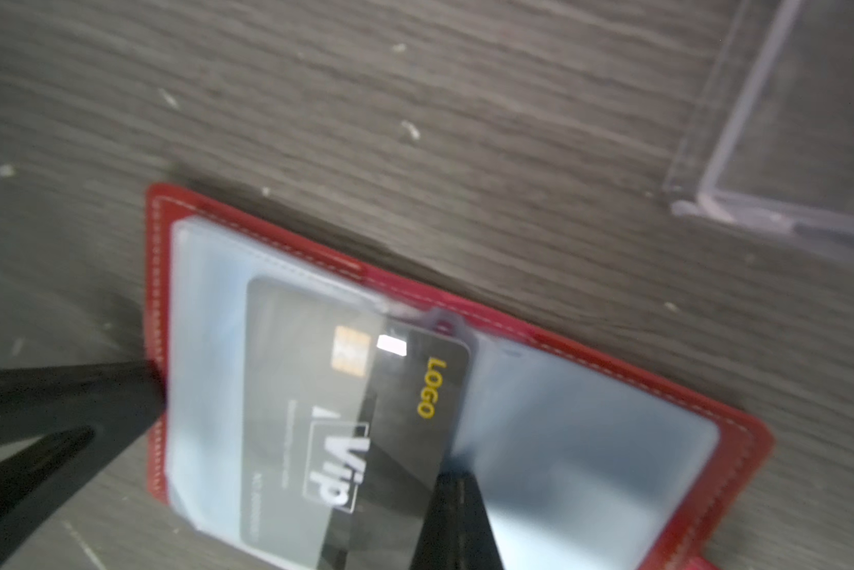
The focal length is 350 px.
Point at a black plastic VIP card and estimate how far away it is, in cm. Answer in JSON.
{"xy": [352, 380], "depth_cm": 8.6}
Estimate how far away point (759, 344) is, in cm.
7.6
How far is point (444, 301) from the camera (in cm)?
8.3
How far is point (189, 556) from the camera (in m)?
0.134
